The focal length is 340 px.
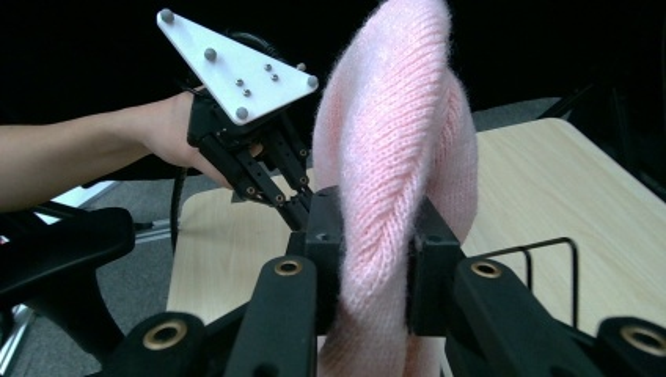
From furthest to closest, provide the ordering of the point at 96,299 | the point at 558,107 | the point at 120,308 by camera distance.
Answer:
the point at 558,107 > the point at 120,308 > the point at 96,299

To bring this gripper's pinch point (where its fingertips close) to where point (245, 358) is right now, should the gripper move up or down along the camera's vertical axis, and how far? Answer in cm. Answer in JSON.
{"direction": "down", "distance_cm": 1.7}

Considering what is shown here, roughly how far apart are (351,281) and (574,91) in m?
1.527

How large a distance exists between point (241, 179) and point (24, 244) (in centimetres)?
36.2

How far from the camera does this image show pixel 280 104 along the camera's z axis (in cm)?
19.7

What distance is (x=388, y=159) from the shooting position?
0.076 m

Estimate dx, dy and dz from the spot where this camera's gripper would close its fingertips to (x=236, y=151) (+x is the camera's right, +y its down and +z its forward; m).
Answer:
(-0.076, -0.035, 0.127)

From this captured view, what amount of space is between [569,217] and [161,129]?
17.36 inches

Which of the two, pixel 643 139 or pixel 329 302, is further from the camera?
pixel 643 139

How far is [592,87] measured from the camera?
1.213 meters

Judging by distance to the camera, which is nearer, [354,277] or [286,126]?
[354,277]

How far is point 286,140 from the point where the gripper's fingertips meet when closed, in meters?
0.159

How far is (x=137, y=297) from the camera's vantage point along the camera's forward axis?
116.7cm

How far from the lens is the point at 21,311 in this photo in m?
1.179

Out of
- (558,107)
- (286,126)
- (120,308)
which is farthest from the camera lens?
(558,107)

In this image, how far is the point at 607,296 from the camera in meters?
0.333

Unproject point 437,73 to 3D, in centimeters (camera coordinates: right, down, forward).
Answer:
(2.3, -2.6, 7.5)

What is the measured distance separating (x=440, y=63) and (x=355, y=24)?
1017 millimetres

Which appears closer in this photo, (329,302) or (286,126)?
(329,302)

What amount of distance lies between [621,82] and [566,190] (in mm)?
1112

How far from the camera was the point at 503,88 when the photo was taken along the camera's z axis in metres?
1.306

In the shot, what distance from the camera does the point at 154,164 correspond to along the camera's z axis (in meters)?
1.280

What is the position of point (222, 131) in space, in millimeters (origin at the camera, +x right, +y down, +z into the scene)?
(-73, -39, 229)

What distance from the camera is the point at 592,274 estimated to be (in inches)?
13.74

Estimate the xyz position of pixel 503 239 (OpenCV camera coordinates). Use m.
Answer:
(0.197, 0.057, 0.390)

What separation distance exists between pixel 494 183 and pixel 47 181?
49.8cm

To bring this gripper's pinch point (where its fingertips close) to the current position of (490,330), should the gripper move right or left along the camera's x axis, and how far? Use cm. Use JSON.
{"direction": "right", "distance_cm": 1.7}
